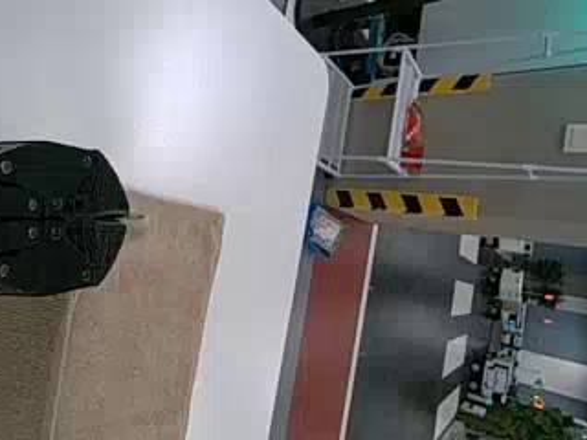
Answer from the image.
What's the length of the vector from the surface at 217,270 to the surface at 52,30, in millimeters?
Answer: They're about 263 millimeters apart.
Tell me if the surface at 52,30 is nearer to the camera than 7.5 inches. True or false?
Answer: false
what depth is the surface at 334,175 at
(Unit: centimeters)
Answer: About 225.6 centimeters from the camera.
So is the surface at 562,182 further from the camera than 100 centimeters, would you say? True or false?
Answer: true
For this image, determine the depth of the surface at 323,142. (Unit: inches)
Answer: About 85.2 inches from the camera.
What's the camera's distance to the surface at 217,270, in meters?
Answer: 0.424 meters or so.
